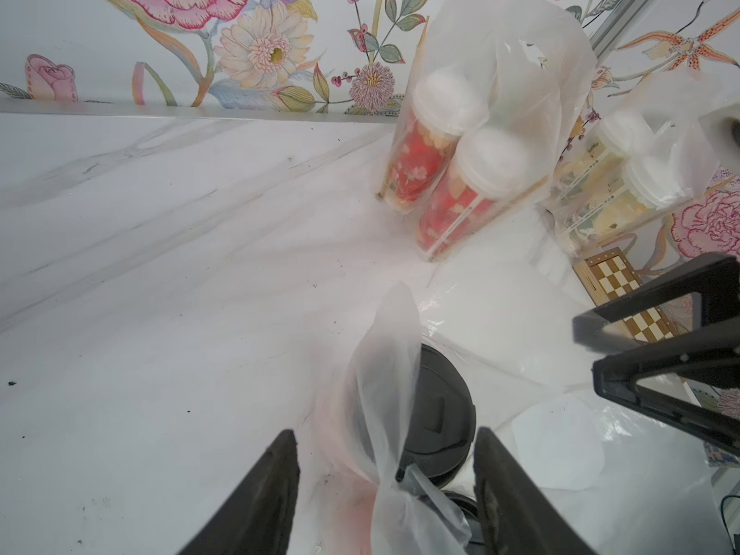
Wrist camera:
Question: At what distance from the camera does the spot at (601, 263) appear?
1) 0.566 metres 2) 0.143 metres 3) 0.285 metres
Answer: 1) 0.566 metres

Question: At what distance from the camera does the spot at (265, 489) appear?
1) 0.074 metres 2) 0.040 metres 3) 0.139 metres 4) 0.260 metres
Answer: 1) 0.074 metres

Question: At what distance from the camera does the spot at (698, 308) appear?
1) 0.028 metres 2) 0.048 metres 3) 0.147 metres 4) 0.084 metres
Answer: 3) 0.147 metres

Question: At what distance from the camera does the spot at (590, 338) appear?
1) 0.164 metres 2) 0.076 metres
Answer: 1) 0.164 metres

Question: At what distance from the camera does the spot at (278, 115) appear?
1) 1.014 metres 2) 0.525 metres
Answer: 2) 0.525 metres

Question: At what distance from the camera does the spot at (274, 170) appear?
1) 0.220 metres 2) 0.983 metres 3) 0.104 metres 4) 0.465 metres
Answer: 4) 0.465 metres

